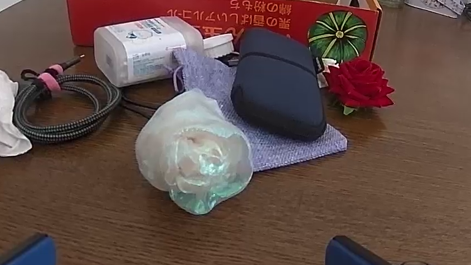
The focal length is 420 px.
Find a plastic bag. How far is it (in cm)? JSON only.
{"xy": [192, 154], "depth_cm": 21.4}
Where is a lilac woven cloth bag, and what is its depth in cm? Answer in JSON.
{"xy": [214, 78], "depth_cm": 34.1}
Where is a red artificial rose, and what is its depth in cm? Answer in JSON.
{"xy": [357, 81], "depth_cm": 31.9}
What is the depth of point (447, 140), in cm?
30.1
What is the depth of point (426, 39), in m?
0.50
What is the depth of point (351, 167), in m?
0.28
